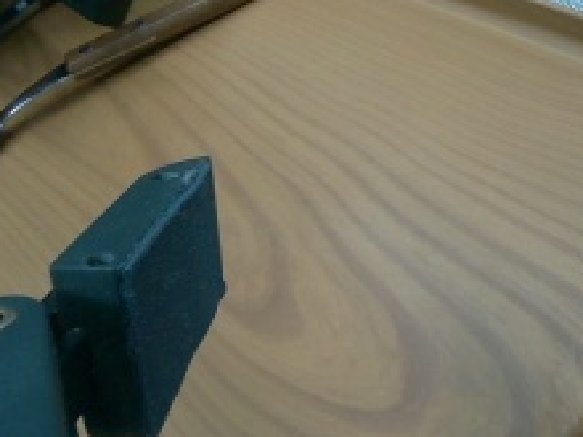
Quick one: depth of pixel 186,237? No need to be exact.
4 inches
Quick one: depth of pixel 359,67? No need to be exact.
9 inches
Quick one: depth of pixel 287,319? No need to be exact.
7 inches
Quick one: depth of pixel 340,260? No need to be exact.
7 inches
Quick one: depth of pixel 189,356? No need to be exact.
4 inches
Quick one: depth of pixel 369,329? No need to be exact.
7 inches
distance camera pixel 549,252
No need to be exact.
6 inches
